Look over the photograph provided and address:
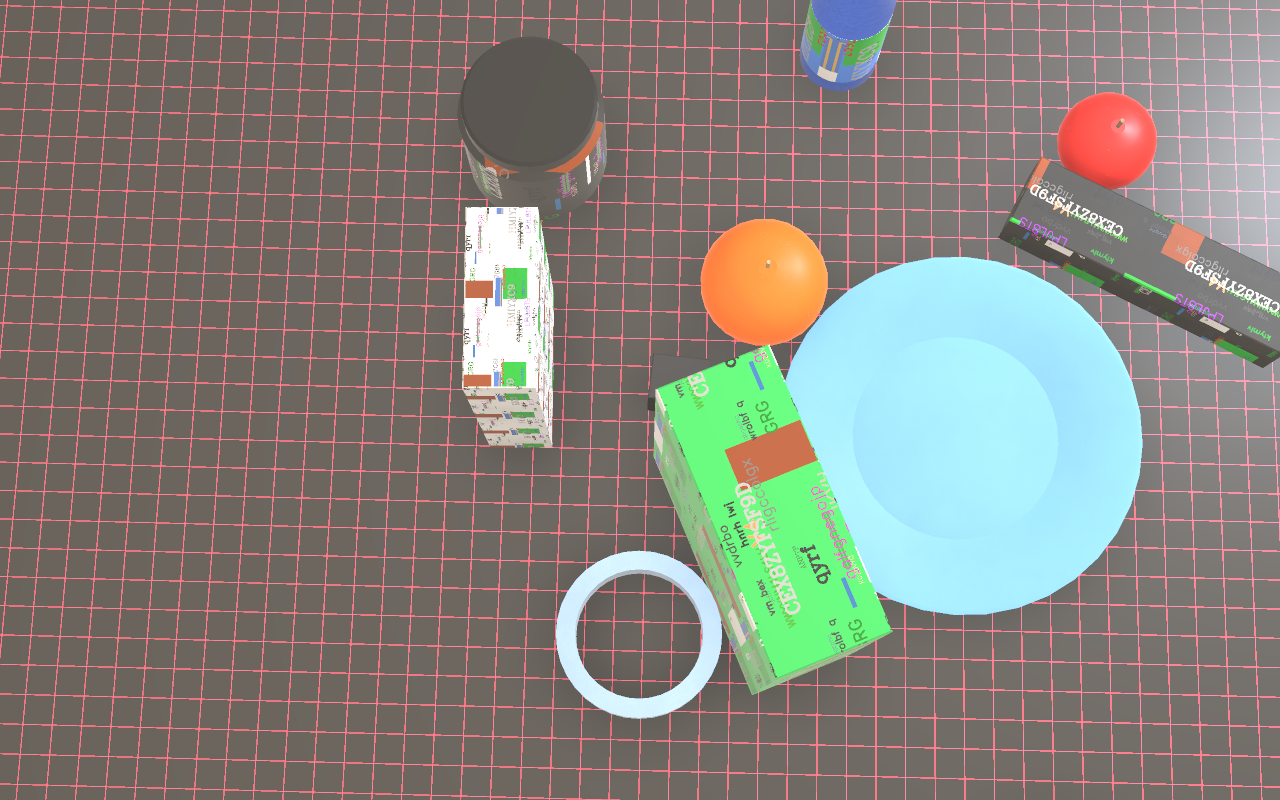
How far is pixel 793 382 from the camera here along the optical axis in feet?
3.640

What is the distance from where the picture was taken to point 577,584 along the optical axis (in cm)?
108.1

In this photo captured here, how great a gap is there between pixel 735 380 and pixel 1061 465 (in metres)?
0.289

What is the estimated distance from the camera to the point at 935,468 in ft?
3.658

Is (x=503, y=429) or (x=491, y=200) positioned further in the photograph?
(x=491, y=200)

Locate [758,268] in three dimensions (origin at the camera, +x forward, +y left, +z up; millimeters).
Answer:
(1071, -70, 77)

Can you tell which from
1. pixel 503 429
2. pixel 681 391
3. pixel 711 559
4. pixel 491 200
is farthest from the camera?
pixel 491 200

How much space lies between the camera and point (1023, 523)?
1107mm

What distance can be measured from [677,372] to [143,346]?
336 millimetres

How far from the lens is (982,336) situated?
1130 millimetres

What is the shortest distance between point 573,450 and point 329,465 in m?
0.150

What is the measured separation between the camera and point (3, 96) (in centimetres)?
116.8

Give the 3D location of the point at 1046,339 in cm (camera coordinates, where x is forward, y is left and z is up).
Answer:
(112.3, -25.1, 3.7)

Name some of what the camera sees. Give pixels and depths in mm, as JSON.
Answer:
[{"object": "box", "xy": [763, 521], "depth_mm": 907}]

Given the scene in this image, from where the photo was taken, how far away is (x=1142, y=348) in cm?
113.4

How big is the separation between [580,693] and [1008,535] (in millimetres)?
276

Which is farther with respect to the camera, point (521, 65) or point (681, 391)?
point (521, 65)

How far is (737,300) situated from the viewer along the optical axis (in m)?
1.075
